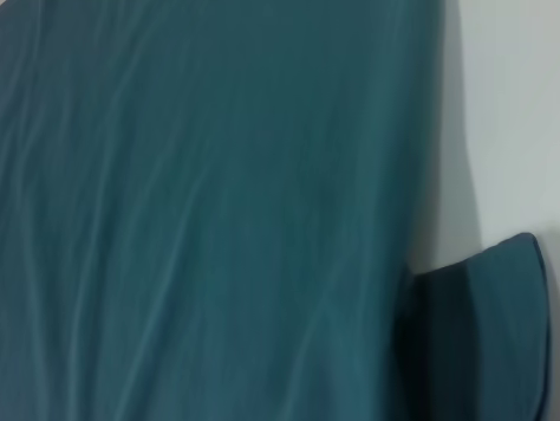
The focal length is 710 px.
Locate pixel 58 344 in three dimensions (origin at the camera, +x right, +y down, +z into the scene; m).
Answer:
(-0.120, 0.073, 0.398)

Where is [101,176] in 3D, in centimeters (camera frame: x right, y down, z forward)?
(-10.9, -2.1, 44.1)

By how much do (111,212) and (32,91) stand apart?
188 mm

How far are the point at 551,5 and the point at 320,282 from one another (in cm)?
14.5

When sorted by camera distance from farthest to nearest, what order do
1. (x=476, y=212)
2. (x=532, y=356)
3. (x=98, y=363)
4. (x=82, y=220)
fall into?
1. (x=82, y=220)
2. (x=98, y=363)
3. (x=476, y=212)
4. (x=532, y=356)

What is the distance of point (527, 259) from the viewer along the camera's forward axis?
24.4cm

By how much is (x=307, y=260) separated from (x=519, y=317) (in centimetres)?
9.7

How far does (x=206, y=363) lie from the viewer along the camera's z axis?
320 mm

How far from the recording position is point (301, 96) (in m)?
0.355

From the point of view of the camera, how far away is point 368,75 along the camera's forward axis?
0.330 metres

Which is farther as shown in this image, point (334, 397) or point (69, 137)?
point (69, 137)

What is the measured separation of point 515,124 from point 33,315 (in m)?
0.295

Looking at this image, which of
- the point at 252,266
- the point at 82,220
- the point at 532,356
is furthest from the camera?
the point at 82,220

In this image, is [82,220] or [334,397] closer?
[334,397]

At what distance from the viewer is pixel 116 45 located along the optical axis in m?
0.501

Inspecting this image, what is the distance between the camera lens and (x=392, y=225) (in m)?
0.281

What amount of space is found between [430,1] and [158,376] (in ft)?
0.697

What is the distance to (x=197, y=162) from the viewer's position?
1.265ft

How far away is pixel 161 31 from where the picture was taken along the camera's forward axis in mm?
469

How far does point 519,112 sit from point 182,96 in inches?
8.40

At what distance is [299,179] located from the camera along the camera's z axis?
33.2 cm

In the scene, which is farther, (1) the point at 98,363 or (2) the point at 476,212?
(1) the point at 98,363

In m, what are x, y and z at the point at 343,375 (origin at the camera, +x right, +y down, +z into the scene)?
(0.024, 0.062, 0.269)
